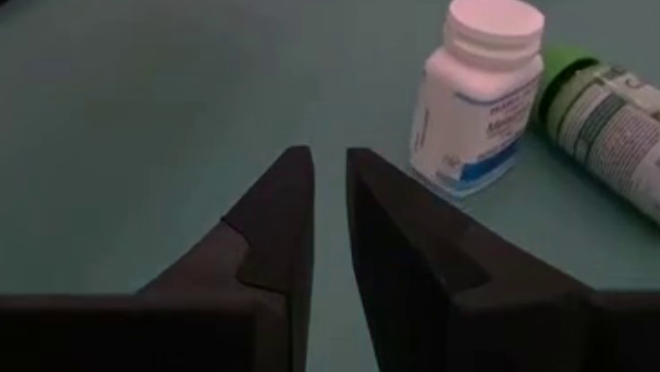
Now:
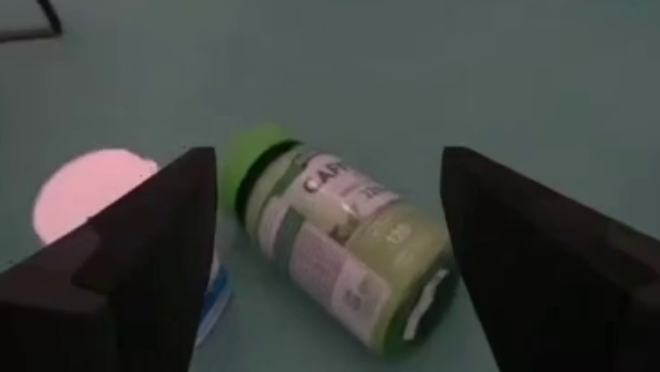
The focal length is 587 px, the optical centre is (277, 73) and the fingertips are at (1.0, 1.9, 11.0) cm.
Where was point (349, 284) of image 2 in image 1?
out of view
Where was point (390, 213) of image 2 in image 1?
out of view
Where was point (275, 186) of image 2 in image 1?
[595, 79]
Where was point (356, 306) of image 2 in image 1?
out of view
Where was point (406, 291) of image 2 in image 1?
out of view
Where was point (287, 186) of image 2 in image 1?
[607, 81]
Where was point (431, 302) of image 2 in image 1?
out of view
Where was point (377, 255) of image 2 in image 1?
out of view
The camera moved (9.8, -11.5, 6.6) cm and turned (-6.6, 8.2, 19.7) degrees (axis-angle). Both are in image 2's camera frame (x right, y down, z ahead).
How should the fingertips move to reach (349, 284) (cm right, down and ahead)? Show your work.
Same point in image 1: out of view, so can't triangulate
Estimated depth: about 19.3 cm
Right of the camera = (x - centre x) * depth / focal length = (349 - 277) * 19.3 / 587 = 2.4 cm
Down from the camera = (y - centre y) * depth / focal length = (284 - 73) * 19.3 / 587 = 6.9 cm
From the fingertips = (right, down, depth) - fingertips = (2.4, 6.9, 19.3) - (1.0, 1.9, 11.0) = (1.4, 5.0, 8.3) cm
Is that point where the fingertips would close? no
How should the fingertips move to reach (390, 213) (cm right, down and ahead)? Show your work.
Same point in image 1: out of view, so can't triangulate
Estimated depth: about 20.1 cm
Right of the camera = (x - centre x) * depth / focal length = (390 - 277) * 20.1 / 587 = 3.9 cm
Down from the camera = (y - centre y) * depth / focal length = (213 - 73) * 20.1 / 587 = 4.8 cm
From the fingertips = (right, down, depth) - fingertips = (3.9, 4.8, 20.1) - (1.0, 1.9, 11.0) = (2.9, 2.9, 9.1) cm
Is that point where the fingertips would close? no
